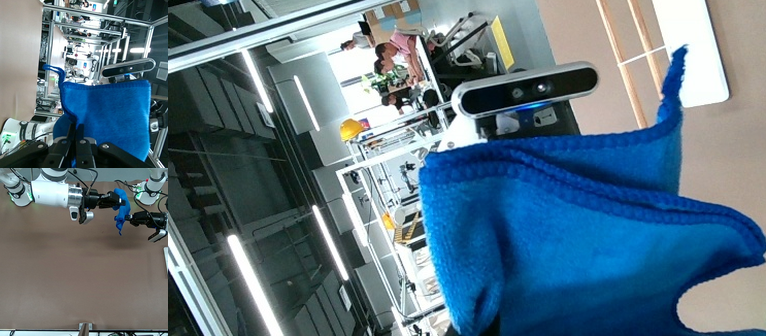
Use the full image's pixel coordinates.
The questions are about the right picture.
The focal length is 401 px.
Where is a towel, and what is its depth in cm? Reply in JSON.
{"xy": [579, 271], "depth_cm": 16.1}
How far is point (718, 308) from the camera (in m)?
0.909
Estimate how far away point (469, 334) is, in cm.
14.1
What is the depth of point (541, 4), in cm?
117.8
